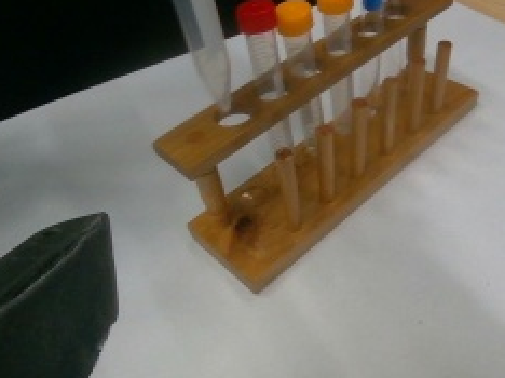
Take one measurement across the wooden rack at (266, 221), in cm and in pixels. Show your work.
Physical span ≈ 20.9 cm
Edges: (188, 226), (448, 68)
Span in the image = sqrt((448 - 188)^2 + (226 - 68)^2) = 304 px
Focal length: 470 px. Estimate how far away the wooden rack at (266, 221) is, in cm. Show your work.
Distance = focal length * physical span / span in the image = 470 * 20.9 / 304 = 32.3 cm
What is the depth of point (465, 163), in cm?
33.7
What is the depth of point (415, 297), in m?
0.266
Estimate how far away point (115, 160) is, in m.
0.384
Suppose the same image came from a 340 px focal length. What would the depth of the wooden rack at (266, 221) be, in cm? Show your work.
Distance = focal length * physical span / span in the image = 340 * 20.9 / 304 = 23.4 cm
